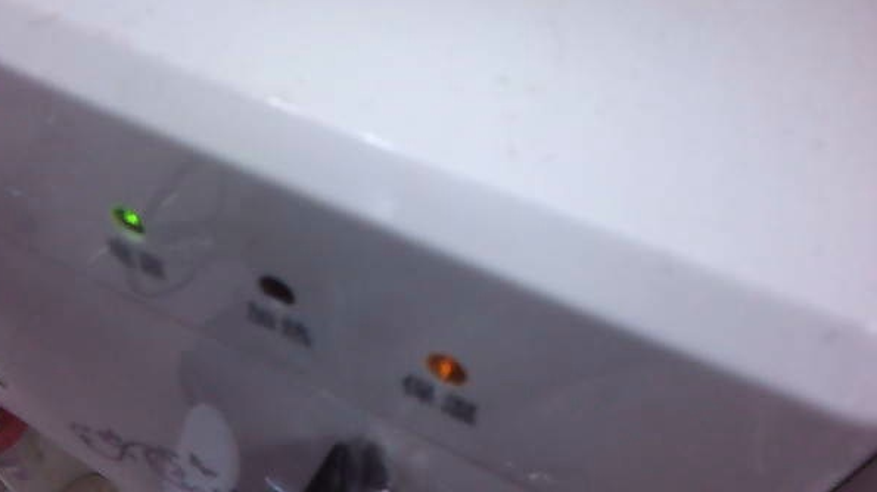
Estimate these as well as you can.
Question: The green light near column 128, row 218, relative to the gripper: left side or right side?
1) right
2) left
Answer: 2

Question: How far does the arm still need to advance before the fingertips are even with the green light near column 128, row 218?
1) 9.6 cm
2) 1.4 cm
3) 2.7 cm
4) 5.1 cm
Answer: 2

